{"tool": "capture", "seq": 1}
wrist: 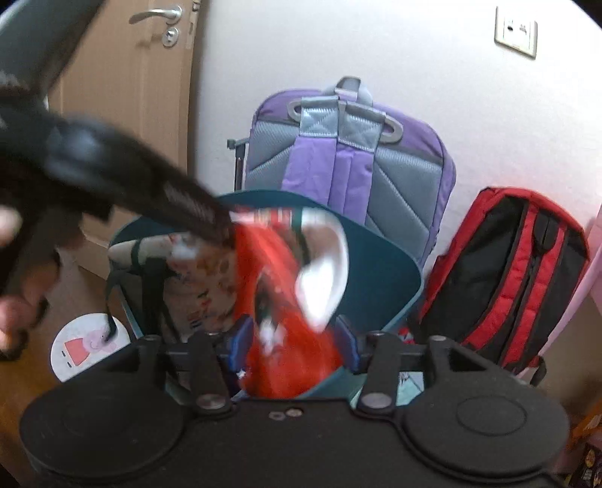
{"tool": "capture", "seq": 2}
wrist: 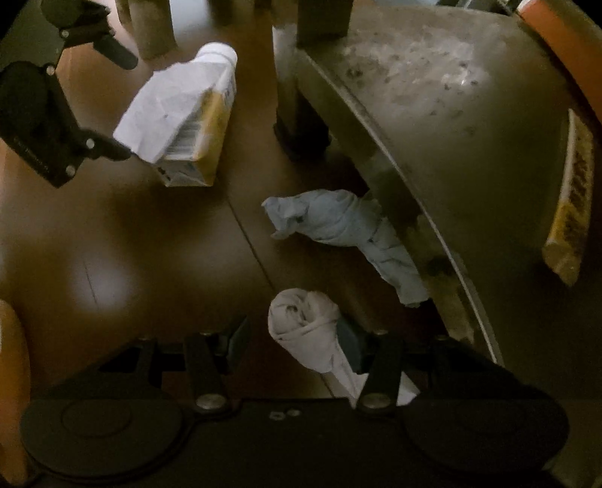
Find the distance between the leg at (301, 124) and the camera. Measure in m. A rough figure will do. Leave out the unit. 0.18
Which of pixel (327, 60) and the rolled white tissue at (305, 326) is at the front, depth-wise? pixel (327, 60)
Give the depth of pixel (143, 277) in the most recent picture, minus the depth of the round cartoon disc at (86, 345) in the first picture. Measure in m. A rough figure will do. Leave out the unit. -0.41
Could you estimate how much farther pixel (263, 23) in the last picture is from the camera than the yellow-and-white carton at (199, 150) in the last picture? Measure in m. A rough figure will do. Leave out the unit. 0.09
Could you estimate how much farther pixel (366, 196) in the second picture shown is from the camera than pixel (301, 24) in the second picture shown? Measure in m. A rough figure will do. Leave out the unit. 0.09
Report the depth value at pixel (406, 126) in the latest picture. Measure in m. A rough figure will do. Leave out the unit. 0.10
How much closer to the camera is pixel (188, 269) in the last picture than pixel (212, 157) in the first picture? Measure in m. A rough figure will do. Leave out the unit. 0.52
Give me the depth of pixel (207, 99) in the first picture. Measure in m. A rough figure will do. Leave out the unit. 0.65
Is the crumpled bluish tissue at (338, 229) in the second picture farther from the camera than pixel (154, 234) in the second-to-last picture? no
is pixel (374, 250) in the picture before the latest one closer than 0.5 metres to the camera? yes
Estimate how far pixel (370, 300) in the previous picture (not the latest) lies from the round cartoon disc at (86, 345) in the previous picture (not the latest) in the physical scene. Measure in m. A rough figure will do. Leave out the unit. 0.79
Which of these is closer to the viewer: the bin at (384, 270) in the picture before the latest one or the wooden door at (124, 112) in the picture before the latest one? bin
